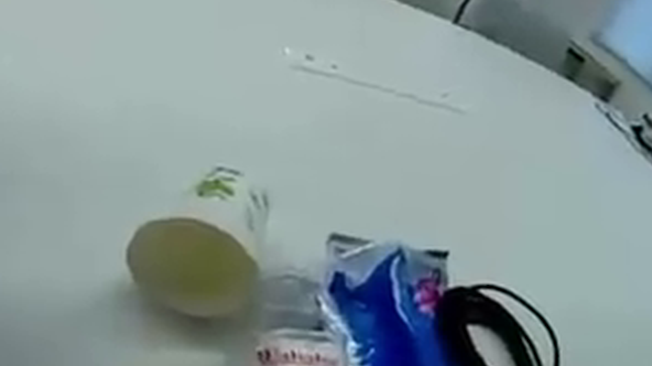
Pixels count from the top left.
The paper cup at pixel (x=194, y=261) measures 8.2 centimeters across.
